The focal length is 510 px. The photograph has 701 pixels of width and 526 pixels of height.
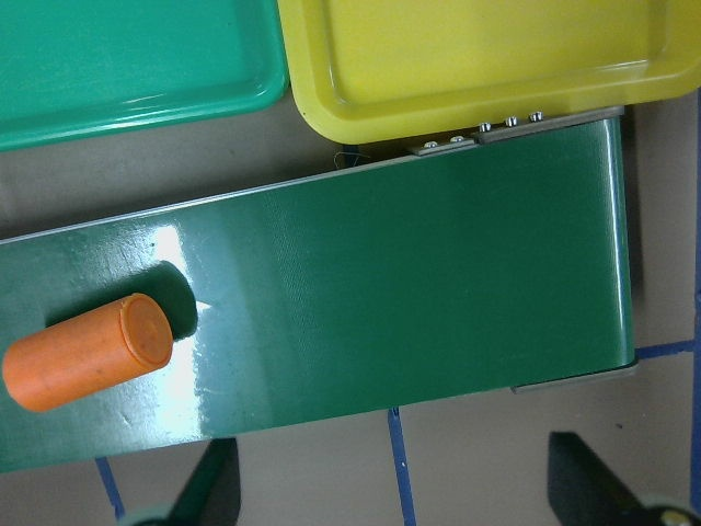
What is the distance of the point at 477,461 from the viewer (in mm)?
418

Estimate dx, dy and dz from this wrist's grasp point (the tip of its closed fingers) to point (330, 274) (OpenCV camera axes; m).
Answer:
(-0.025, -0.051, 0.142)

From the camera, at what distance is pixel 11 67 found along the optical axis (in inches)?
13.19

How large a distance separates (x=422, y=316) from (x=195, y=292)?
13.7 centimetres

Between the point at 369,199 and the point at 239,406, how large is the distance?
156 millimetres

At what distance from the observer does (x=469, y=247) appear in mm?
296

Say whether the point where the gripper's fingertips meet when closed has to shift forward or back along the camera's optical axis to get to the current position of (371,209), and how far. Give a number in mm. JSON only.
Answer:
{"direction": "forward", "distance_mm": 130}

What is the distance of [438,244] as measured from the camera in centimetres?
29.6

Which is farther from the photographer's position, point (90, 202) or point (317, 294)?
point (90, 202)

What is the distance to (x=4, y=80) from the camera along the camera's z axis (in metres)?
0.337

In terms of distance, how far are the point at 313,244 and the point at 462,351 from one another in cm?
11.2

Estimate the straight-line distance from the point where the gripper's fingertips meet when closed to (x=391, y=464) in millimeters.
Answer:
281

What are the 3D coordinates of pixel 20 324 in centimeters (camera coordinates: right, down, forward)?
(-20.7, 3.9, 31.7)

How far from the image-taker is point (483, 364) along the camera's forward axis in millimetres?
315

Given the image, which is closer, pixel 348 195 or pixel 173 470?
pixel 348 195

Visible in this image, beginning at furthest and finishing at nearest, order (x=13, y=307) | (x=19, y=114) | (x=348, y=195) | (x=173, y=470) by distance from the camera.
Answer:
(x=173, y=470)
(x=19, y=114)
(x=13, y=307)
(x=348, y=195)

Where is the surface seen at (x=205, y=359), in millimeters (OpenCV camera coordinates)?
(-92, 61, 319)

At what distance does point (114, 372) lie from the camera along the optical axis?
0.935 feet

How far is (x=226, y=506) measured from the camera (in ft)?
0.429

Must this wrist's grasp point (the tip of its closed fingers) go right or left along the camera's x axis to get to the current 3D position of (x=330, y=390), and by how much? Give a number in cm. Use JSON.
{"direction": "left", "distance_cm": 2.6}

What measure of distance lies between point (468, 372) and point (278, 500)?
22.1 centimetres

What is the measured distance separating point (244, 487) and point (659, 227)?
381mm

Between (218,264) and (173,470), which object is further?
(173,470)

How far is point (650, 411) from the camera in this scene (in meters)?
0.403

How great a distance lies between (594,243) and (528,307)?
5.2 centimetres

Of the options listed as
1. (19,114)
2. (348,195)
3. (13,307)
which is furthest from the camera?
(19,114)

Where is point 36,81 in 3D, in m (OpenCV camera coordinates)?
(-0.211, -0.121, 0.338)
